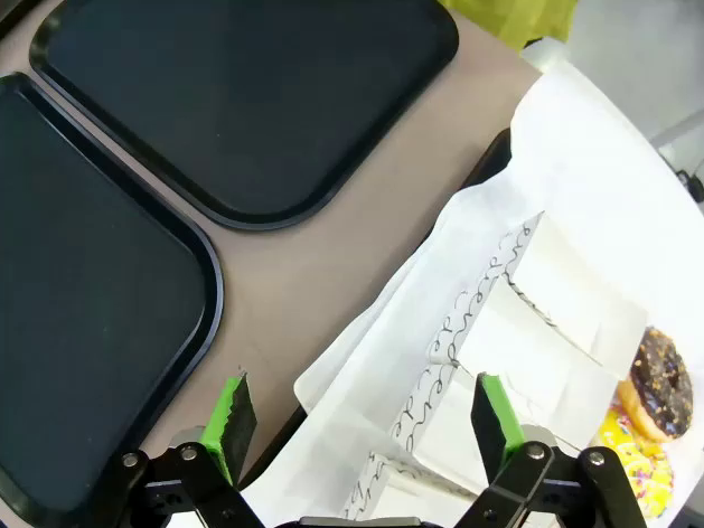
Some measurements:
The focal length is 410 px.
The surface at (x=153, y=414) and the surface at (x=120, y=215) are 5.3 in apart.
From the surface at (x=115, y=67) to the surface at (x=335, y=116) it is 7.5 in.
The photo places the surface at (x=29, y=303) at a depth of 8.9 in.
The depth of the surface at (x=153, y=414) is 8.8 in.
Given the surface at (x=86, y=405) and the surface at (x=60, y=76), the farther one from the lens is the surface at (x=60, y=76).
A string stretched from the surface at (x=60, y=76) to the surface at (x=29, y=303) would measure 7.6 in.
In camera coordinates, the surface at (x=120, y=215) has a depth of 9.7 in.
